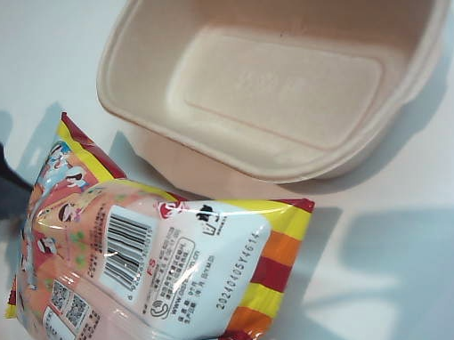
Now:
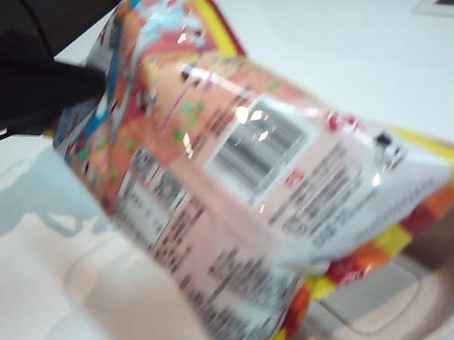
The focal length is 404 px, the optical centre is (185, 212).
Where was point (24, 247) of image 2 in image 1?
hidden
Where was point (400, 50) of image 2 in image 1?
out of view
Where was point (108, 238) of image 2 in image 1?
hidden
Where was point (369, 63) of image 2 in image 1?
out of view
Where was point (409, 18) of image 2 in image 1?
out of view
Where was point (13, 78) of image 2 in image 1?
out of view
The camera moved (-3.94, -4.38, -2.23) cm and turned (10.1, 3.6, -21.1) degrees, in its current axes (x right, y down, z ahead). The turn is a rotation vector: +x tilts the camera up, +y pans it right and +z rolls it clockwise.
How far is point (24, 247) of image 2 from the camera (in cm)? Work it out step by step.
Match in image 1: hidden, so can't triangulate
Estimated depth ~ 40.3 cm
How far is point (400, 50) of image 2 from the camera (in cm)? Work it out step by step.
Match in image 1: out of view, so can't triangulate
Estimated depth ~ 35.5 cm
